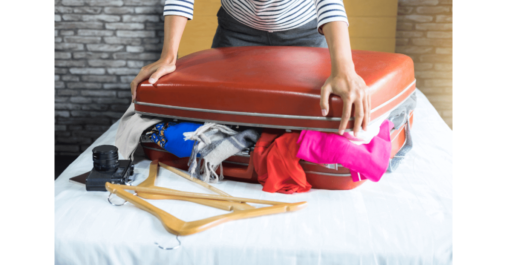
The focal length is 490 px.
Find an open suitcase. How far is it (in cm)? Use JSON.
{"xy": [272, 99], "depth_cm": 108.8}
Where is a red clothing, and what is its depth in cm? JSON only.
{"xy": [279, 162], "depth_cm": 110.2}
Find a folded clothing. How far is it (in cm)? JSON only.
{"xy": [349, 152], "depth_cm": 105.4}
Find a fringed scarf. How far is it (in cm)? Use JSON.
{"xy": [215, 149], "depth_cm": 112.5}
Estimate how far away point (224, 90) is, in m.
1.127
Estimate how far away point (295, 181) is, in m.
1.093
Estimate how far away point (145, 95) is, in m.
1.235
